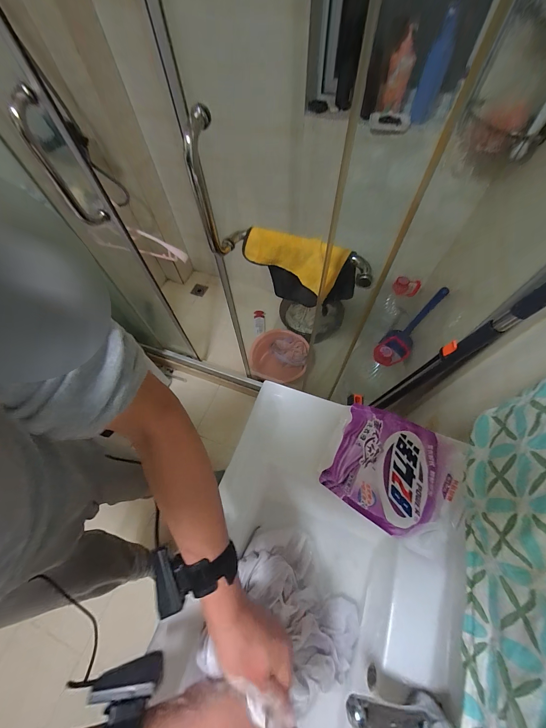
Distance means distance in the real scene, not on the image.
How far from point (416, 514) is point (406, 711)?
240mm

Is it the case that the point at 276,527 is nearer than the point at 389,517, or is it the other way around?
the point at 389,517

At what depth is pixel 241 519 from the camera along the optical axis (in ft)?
1.749

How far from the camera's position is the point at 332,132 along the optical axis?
1000 mm

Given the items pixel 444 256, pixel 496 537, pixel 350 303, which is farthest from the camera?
pixel 350 303

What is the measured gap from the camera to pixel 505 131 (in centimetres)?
70.5

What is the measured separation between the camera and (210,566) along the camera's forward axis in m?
0.304

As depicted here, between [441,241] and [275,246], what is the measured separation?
0.772 metres

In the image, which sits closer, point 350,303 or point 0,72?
point 0,72

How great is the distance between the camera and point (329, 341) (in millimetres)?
1511

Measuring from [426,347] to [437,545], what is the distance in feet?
2.559

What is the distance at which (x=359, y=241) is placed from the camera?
109.3cm

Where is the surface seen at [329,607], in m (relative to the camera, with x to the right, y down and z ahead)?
(0.111, 0.476, 0.516)

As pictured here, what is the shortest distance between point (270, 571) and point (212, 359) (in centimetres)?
129.7

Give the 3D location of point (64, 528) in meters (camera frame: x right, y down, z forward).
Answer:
(-0.355, 0.280, 0.449)

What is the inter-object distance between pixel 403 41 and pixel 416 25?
3.6cm

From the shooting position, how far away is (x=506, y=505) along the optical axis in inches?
9.10

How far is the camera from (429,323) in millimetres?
1031

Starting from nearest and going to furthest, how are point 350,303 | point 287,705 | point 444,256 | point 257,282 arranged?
1. point 287,705
2. point 444,256
3. point 350,303
4. point 257,282

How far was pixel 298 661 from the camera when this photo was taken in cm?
45.7

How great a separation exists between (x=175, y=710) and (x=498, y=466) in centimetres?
41.5

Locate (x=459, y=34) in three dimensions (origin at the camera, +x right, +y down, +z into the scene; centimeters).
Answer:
(45.2, -79.8, 63.8)

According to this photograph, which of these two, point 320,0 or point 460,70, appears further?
point 460,70
